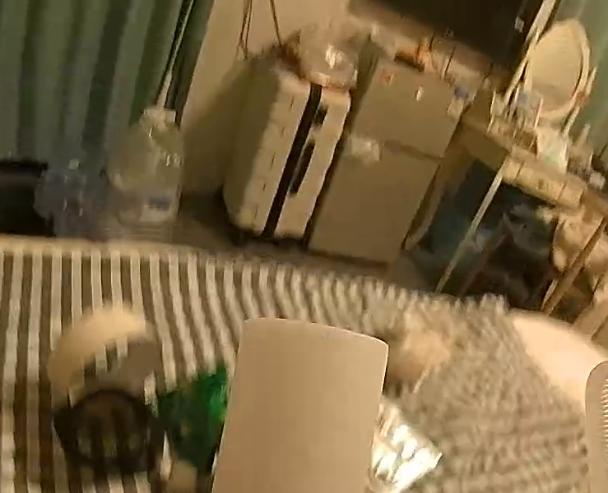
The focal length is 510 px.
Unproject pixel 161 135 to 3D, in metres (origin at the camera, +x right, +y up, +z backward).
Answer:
(-0.396, 0.334, -1.403)

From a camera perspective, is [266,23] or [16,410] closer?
[16,410]

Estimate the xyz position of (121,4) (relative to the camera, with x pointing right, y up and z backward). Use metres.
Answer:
(-0.607, 0.911, -1.589)

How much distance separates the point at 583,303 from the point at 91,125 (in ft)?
6.207

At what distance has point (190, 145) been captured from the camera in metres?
1.895

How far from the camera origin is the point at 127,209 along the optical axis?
1.436 m

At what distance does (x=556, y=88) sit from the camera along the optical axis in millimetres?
1992

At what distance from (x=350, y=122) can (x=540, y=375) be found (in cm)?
122.3

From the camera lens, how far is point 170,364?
378mm

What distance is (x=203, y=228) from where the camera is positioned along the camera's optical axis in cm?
176.4

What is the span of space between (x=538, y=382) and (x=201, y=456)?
0.417 meters

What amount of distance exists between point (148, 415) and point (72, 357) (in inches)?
2.36

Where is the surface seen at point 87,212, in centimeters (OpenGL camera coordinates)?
(-63.3, 12.7, -141.5)

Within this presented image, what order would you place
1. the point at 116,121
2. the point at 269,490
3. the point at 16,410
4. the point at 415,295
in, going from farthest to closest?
the point at 116,121 → the point at 415,295 → the point at 16,410 → the point at 269,490

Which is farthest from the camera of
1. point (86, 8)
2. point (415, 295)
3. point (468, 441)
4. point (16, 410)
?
point (86, 8)

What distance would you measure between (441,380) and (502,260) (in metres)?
1.507

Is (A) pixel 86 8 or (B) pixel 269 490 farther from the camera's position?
(A) pixel 86 8

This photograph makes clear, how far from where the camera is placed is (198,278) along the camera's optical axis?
18.52 inches

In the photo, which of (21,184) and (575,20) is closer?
(21,184)

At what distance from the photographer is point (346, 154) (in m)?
1.670

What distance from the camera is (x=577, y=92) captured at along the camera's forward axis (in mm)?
2020

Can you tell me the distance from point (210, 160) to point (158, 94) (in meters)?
0.335

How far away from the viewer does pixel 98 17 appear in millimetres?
1592
